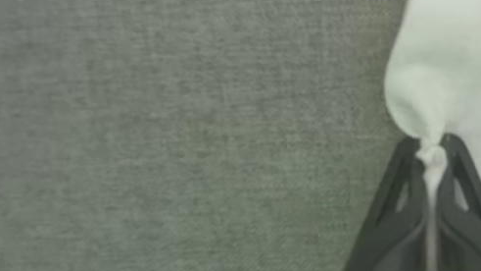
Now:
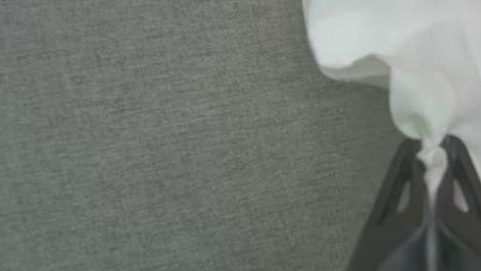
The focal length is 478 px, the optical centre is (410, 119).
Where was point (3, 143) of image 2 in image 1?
out of view
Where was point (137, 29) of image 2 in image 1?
out of view
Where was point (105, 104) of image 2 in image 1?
out of view
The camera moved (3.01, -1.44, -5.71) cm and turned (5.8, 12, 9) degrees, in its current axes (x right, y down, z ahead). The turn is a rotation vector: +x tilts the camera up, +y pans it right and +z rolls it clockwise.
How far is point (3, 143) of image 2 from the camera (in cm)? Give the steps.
Match in image 1: out of view, so can't triangulate
Estimated depth ≈ 14.4 cm
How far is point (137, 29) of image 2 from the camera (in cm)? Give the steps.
Match in image 1: out of view, so can't triangulate
Estimated depth ≈ 15.5 cm
